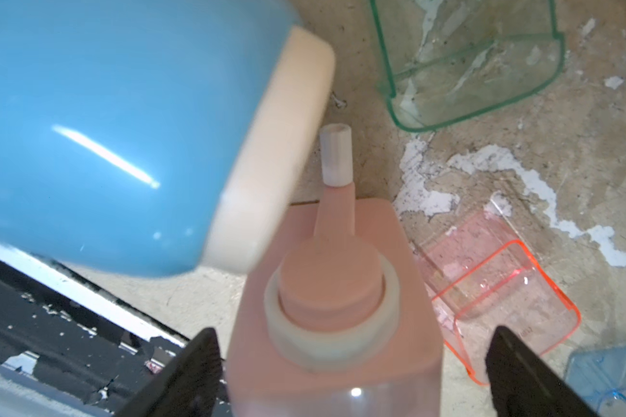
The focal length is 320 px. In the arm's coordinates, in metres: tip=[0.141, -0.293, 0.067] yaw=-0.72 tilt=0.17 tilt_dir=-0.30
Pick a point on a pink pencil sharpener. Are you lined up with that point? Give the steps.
Pink pencil sharpener: pixel (335, 359)
Spot straight below the gripper: (359, 346)
Gap right in the picture ≈ -0.008 m
Gap up in the picture ≈ 0.020 m, after correcting for the viewing angle (in raw pixels, the point is below the landing spot)
Picture right, in the arm's axes = (cos(yaw), sin(yaw)) = (cos(-0.72), sin(-0.72)) = (0.752, -0.659)
Picture up, in the arm's axes = (-sin(yaw), cos(yaw)) = (0.659, 0.752)
Move = gap right × picture right + gap up × picture up = -0.008 × (0.752, -0.659) + 0.020 × (0.659, 0.752) = (0.007, 0.020) m
Target = tip + move = (0.141, -0.293) + (0.007, 0.020) = (0.148, -0.273) m
Distance to move = √(0.007² + 0.020²) = 0.021 m
Lined up (within 0.02 m)? 0.021 ≥ 0.02, so no
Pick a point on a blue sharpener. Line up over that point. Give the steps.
Blue sharpener: pixel (74, 79)
Spot straight below the gripper: (359, 346)
Gap right in the picture ≈ -0.037 m
Gap up in the picture ≈ 0.078 m
Picture right, in the arm's axes = (cos(yaw), sin(yaw)) = (cos(-0.72), sin(-0.72)) = (0.752, -0.659)
Picture up, in the arm's axes = (-sin(yaw), cos(yaw)) = (0.659, 0.752)
Move = gap right × picture right + gap up × picture up = -0.037 × (0.752, -0.659) + 0.078 × (0.659, 0.752) = (0.024, 0.083) m
Target = tip + move = (0.141, -0.293) + (0.024, 0.083) = (0.165, -0.210) m
Distance to move = √(0.024² + 0.083²) = 0.086 m
Already lined up (within 0.02 m)? 0.086 ≥ 0.02, so no
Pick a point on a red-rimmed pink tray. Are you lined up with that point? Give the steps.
Red-rimmed pink tray: pixel (500, 295)
Spot straight below the gripper: (359, 346)
Gap right in the picture ≈ 0.087 m
Gap up in the picture ≈ -0.047 m, after correcting for the viewing angle (in raw pixels, the point is above the landing spot)
Picture right, in the arm's axes = (cos(yaw), sin(yaw)) = (cos(-0.72), sin(-0.72)) = (0.752, -0.659)
Picture up, in the arm's axes = (-sin(yaw), cos(yaw)) = (0.659, 0.752)
Move = gap right × picture right + gap up × picture up = 0.087 × (0.752, -0.659) + (-0.047) × (0.659, 0.752) = (0.034, -0.093) m
Target = tip + move = (0.141, -0.293) + (0.034, -0.093) = (0.175, -0.386) m
Distance to move = √(0.034² + (-0.093)²) = 0.099 m
Lined up (within 0.02 m)? 0.099 ≥ 0.02, so no
